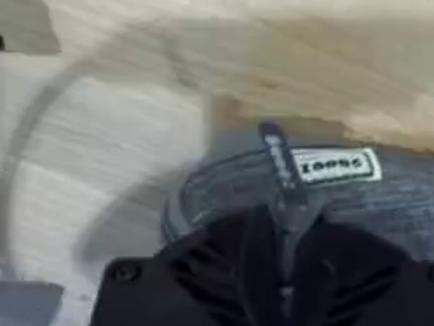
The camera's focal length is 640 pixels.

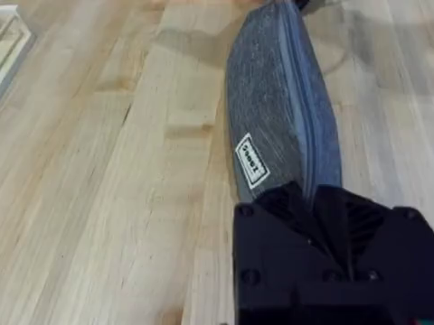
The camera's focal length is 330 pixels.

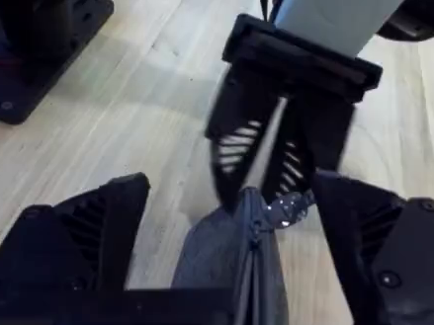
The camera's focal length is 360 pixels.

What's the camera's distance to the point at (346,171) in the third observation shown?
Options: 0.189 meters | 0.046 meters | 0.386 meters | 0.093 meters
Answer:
0.386 meters
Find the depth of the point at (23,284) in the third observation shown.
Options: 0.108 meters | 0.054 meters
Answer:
0.108 meters
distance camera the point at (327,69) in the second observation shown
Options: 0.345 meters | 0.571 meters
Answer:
0.345 meters
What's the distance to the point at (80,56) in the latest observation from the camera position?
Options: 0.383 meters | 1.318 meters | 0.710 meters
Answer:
0.383 meters
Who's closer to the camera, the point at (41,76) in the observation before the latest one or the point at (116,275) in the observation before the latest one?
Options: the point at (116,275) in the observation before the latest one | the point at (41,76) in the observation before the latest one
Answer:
the point at (116,275) in the observation before the latest one
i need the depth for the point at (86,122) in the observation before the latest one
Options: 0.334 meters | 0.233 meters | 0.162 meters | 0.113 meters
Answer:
0.334 meters
